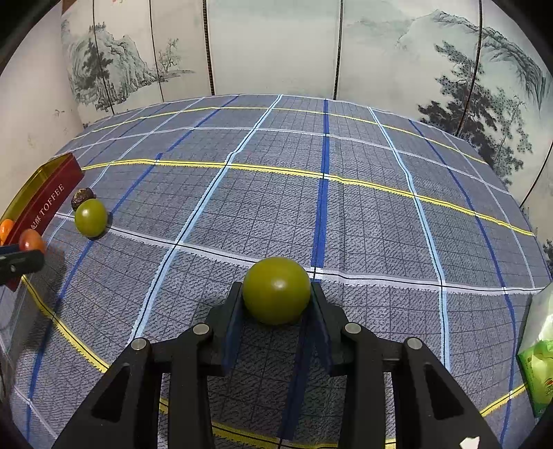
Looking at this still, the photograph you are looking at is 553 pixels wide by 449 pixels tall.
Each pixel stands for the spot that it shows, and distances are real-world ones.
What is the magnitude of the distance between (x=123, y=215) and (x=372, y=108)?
0.527 meters

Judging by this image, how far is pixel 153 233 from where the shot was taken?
162 mm

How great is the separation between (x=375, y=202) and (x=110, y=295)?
241 millimetres

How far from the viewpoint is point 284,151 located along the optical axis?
0.239 meters

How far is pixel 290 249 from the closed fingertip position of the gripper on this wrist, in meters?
0.034

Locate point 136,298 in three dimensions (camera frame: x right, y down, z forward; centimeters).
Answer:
(-9.8, 4.6, 12.3)

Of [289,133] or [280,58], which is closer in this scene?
[289,133]

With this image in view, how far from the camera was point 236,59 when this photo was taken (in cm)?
60.4

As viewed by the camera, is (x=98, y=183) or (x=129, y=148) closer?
(x=98, y=183)

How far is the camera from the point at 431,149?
0.282m

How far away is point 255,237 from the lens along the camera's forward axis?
0.158m

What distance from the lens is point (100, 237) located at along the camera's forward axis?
15.9cm

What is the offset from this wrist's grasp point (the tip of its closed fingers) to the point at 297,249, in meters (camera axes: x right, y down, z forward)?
(0.015, -0.026, 0.021)

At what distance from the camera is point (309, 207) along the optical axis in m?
0.178

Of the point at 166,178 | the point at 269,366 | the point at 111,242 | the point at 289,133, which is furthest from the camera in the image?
the point at 289,133

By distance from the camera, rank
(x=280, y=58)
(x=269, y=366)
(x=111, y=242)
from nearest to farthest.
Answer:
(x=269, y=366), (x=111, y=242), (x=280, y=58)

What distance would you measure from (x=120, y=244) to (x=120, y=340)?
0.088 metres

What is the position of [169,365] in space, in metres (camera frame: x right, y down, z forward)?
(-0.040, 0.050, 0.062)

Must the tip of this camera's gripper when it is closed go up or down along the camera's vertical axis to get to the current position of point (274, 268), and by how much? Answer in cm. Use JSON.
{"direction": "up", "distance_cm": 2.0}

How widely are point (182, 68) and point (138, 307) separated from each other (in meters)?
1.082

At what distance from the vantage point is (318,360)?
3.95 inches

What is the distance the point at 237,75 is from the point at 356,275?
0.865 meters

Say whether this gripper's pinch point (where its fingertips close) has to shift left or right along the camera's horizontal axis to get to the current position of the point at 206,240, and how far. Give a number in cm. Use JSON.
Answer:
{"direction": "left", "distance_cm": 5.2}

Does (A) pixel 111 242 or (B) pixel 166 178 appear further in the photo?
(B) pixel 166 178

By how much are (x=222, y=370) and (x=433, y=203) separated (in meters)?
0.244

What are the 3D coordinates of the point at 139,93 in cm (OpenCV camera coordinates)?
(-83.4, -87.5, 90.1)

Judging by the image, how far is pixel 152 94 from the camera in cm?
91.0
